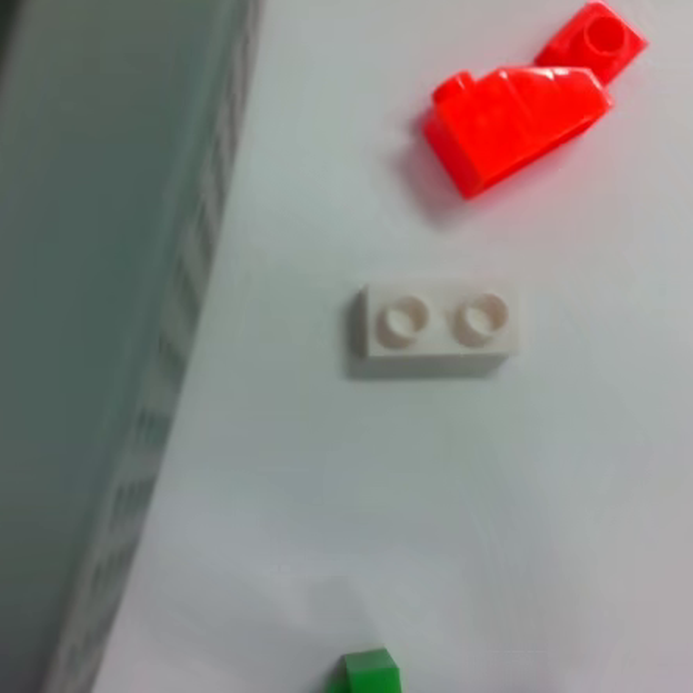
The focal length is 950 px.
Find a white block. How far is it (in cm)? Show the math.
Pixel: (417, 317)
Opposite edges: (364, 319), (518, 317)
Apparent size = sqrt((518 - 364)**2 + (319 - 317)**2) = 154 px
Actual size ~ 3.1 cm
Distance from the camera = focal length * actual size / apparent size = 950 * 3.1 / 154 = 19.1 cm
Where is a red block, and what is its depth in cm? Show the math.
Pixel: (486, 127)
Opposite edges: (491, 73), (540, 155)
Apparent size = sqrt((540 - 491)**2 + (155 - 73)**2) = 96 px
Actual size ~ 2.0 cm
Distance from the camera = focal length * actual size / apparent size = 950 * 2.0 / 96 = 19.8 cm
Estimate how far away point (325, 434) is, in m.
0.202
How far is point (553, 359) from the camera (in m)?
0.204
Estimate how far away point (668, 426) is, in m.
0.202
